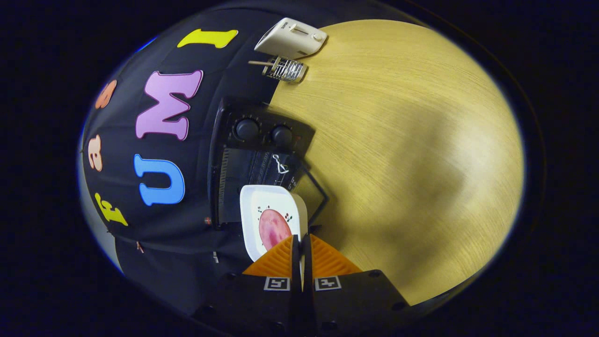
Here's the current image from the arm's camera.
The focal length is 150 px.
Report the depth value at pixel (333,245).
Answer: 240mm
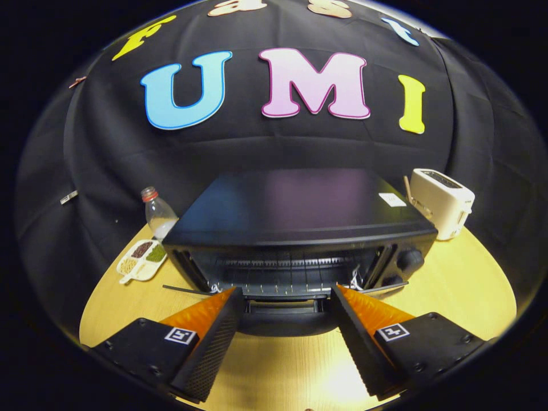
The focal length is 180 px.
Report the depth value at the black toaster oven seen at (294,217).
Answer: 212mm
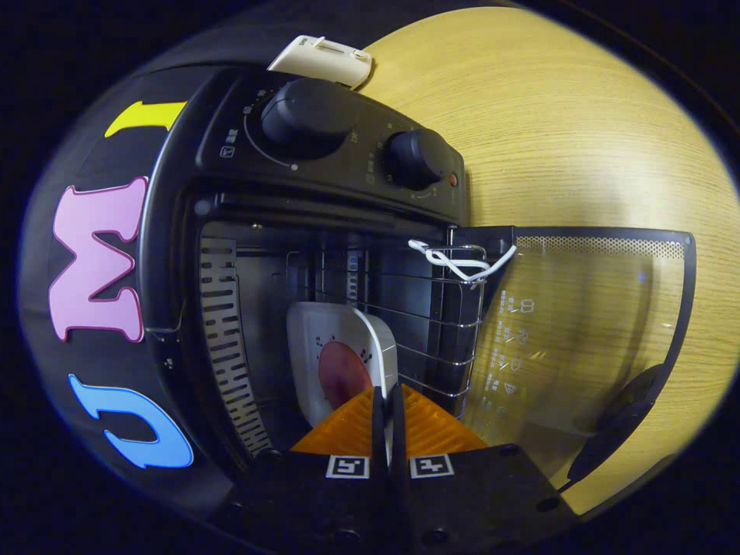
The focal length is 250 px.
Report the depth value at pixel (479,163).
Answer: 163mm
